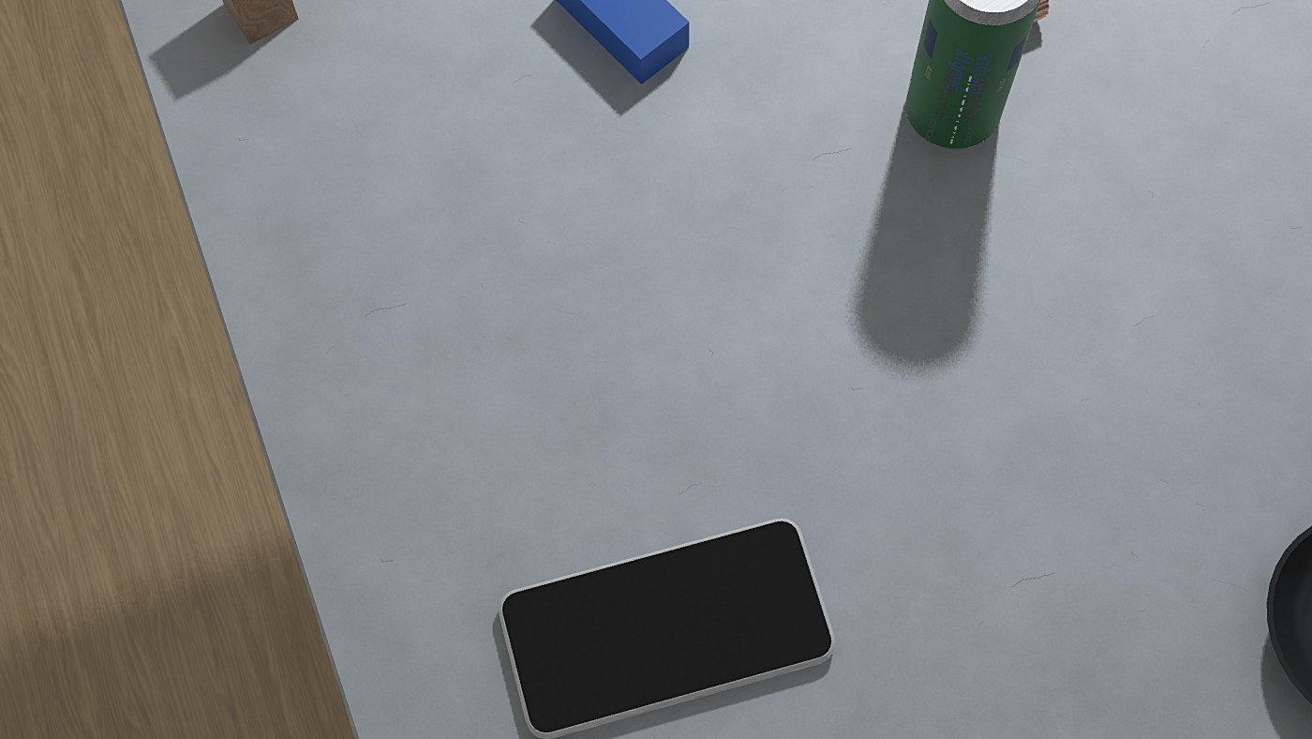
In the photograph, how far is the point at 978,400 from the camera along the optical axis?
949mm

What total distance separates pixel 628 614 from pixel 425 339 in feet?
0.606

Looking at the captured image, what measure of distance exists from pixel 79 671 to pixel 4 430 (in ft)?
0.835

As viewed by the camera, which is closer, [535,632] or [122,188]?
[535,632]

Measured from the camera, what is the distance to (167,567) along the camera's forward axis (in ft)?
5.630

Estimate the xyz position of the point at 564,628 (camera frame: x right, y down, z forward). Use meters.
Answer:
(-0.045, 0.127, 0.898)

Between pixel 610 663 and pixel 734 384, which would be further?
pixel 734 384

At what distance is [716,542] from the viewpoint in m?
0.913

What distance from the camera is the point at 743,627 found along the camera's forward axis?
35.33 inches

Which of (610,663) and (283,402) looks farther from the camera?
(283,402)

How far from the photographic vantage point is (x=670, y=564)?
90.9 centimetres

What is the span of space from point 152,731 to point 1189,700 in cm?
106.4

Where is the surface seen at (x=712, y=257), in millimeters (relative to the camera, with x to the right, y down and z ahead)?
(30, -60, 980)

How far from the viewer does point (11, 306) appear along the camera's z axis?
5.957 ft

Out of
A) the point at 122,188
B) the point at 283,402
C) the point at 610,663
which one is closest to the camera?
the point at 610,663

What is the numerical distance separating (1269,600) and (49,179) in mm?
1377

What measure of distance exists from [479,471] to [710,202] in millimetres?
195

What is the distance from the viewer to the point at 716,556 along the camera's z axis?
911 millimetres

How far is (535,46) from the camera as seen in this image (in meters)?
1.029

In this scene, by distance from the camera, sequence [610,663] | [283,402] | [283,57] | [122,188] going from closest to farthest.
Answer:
[610,663] < [283,402] < [283,57] < [122,188]

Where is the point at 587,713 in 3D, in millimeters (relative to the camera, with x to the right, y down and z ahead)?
(-33, 166, 883)

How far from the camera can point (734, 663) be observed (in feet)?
2.923

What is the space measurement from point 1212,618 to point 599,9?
0.455 m
